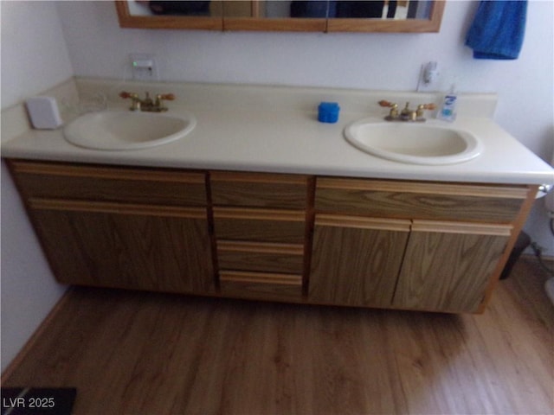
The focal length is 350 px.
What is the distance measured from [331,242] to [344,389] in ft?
1.85

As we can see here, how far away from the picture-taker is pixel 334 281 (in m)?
1.42

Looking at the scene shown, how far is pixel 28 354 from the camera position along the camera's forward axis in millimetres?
1427

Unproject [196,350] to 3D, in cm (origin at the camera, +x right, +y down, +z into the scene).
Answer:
(-34, 60, 146)

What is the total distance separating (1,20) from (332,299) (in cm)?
160

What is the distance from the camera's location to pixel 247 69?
5.11ft

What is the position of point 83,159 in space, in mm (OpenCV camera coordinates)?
(-679, -169, 1225)

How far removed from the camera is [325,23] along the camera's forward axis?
136 cm

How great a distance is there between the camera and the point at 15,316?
1.37m

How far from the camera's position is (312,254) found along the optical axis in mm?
1362

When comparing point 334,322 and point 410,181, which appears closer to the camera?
point 410,181

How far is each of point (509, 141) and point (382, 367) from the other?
102 cm

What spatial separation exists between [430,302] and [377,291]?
224mm

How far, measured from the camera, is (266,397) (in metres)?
1.30

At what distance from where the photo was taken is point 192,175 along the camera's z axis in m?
1.23

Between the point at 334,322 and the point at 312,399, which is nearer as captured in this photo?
the point at 312,399

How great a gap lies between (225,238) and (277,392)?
0.62 metres

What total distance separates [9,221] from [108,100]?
681 millimetres

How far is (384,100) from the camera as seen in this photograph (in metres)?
1.53

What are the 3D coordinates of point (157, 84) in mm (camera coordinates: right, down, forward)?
(-543, -563, 1593)
